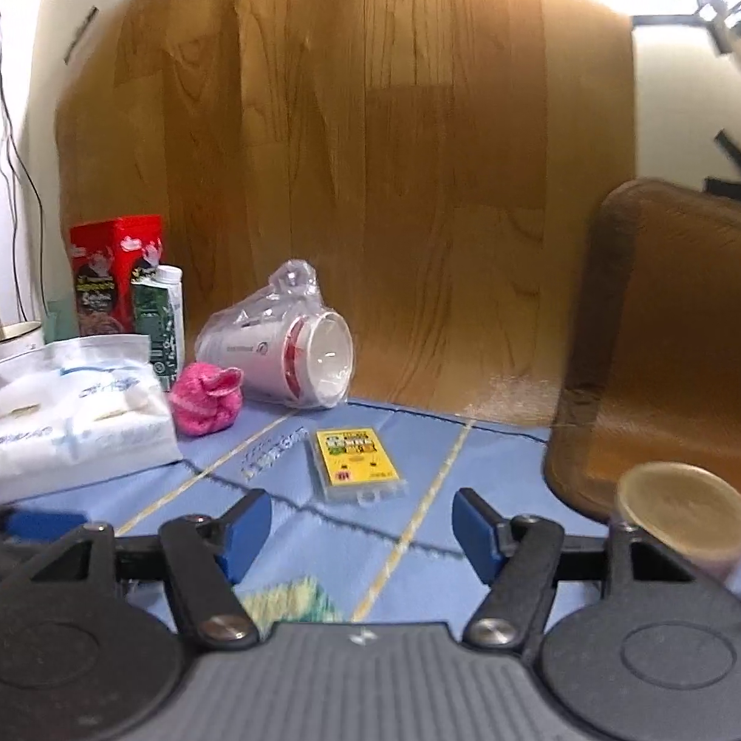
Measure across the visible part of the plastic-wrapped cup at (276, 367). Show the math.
Actual size ≈ 8.0 cm
Opposite edges: (270, 321), (282, 402)
Size in the image = √((282 - 270)² + (402 - 321)²) = 82 px
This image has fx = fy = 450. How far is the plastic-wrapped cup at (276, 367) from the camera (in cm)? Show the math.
Depth = focal length × actual size / size in the image = 450 × 8.0 / 82 = 43.9 cm
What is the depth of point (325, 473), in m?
0.31
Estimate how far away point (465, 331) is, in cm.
45.5
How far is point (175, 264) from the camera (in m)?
0.56
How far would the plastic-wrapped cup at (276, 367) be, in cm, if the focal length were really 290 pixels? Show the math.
Depth = focal length × actual size / size in the image = 290 × 8.0 / 82 = 28.3 cm
